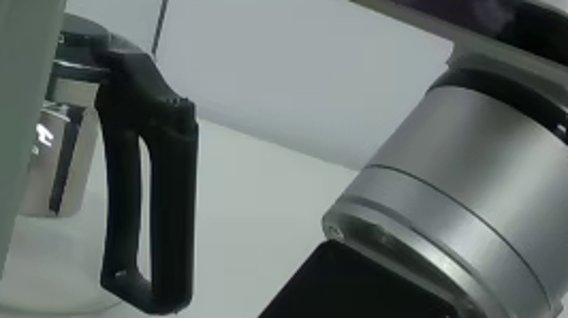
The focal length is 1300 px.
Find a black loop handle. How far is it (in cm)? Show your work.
Location: (135, 101)
Opposite edges: (147, 56), (147, 312)
Size in the image = 312 − 56 = 256 px
True size ≈ 10.9 cm
Depth = focal length × true size / size in the image = 1300 × 10.9 / 256 = 55.4 cm
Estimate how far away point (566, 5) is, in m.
0.266
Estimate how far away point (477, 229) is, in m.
0.309
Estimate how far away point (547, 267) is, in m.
0.313
